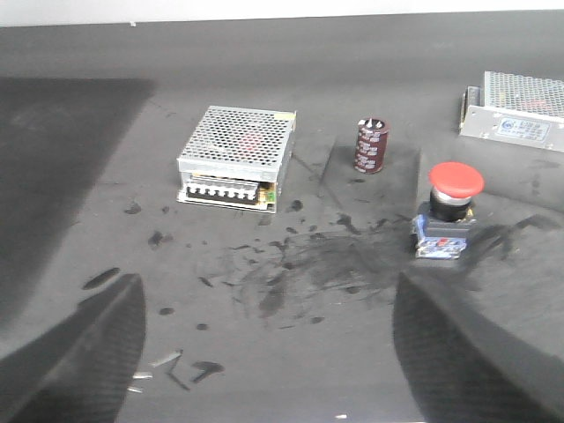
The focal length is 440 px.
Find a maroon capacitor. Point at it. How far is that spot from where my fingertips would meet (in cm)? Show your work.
Where the fingertips would meet: at (272, 301), depth ≈ 12.0 cm
Maroon capacitor: at (371, 141), depth ≈ 43.1 cm
Forward = object depth - fingertip depth = 43.1 - 12.0 = 31.1 cm
Right of the fingertips ≈ 9.8 cm
Down from the fingertips ≈ -8.0 cm
Distance = sqrt(forward^2 + right^2 + down^2) = sqrt(31.1^2 + 9.8^2 + (-8.0)^2) = 33.6 cm
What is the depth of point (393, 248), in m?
0.38
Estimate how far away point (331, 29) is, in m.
0.78
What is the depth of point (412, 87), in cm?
60.1
